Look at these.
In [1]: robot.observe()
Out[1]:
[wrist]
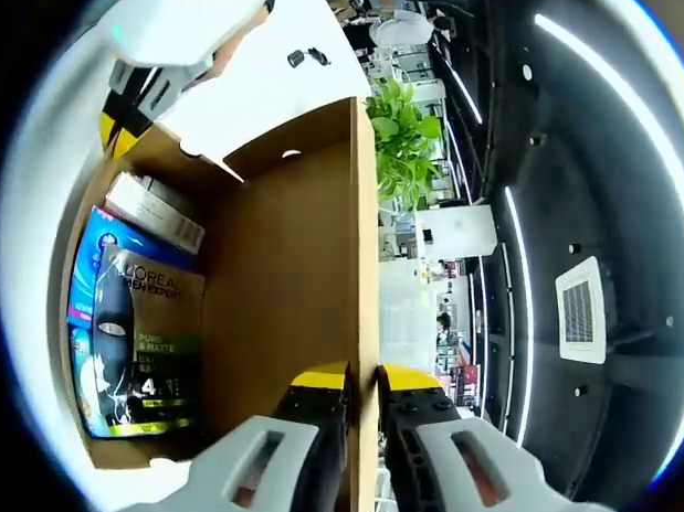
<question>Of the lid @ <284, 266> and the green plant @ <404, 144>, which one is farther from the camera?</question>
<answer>the green plant</answer>
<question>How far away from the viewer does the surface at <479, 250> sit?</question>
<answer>approx. 4.90 meters</answer>
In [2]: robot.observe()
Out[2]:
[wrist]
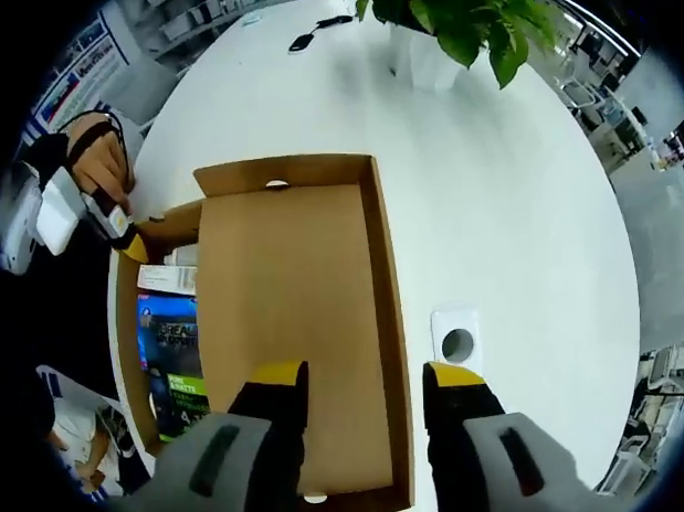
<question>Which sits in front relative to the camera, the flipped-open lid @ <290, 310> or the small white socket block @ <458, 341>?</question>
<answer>the flipped-open lid</answer>
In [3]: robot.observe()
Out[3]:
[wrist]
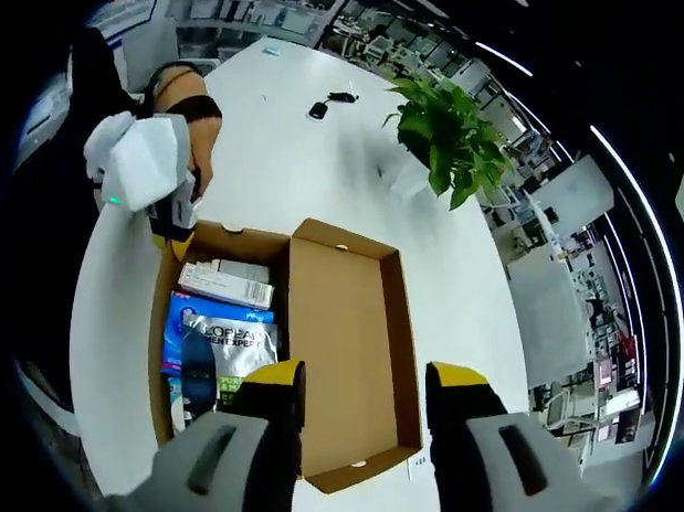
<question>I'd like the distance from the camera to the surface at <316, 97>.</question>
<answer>approx. 0.68 meters</answer>
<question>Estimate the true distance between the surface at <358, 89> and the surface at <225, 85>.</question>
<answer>approx. 0.65 meters</answer>
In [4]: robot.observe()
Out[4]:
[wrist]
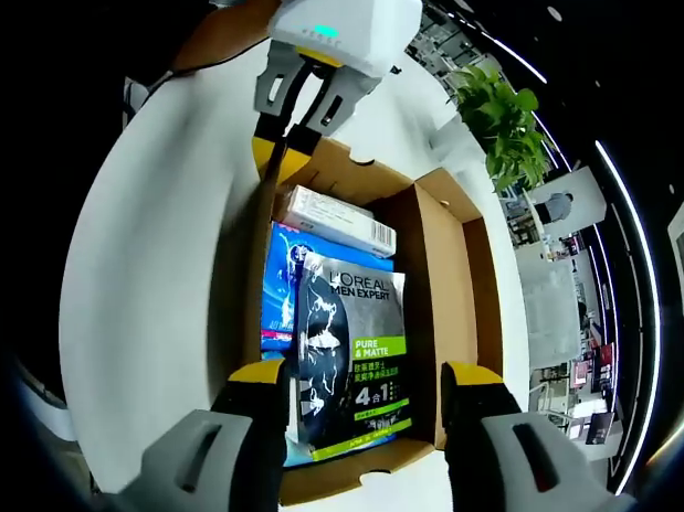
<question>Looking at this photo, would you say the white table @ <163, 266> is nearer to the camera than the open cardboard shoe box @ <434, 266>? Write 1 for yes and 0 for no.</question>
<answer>1</answer>
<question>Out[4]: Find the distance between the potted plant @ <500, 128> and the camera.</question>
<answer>approx. 0.39 meters</answer>
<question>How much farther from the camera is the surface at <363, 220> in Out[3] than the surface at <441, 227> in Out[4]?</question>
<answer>0.23 meters</answer>
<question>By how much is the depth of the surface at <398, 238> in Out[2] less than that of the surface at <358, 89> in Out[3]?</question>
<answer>0.64 meters</answer>
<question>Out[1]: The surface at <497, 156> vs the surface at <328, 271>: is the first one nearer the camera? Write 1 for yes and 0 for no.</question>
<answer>0</answer>
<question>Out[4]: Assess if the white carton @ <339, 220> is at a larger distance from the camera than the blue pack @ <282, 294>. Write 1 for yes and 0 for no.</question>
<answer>1</answer>
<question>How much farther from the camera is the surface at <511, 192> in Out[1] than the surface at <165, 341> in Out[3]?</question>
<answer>3.25 meters</answer>
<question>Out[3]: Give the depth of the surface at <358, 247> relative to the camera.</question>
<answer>approx. 0.34 meters</answer>
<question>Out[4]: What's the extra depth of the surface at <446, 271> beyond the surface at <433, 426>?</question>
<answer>approx. 0.09 meters</answer>
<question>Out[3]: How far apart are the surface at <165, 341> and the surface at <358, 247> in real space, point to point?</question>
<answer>approx. 0.29 meters</answer>
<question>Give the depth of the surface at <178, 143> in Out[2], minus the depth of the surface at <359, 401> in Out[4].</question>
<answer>0.18 meters</answer>
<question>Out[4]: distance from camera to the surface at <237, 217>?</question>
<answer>approx. 0.22 meters</answer>
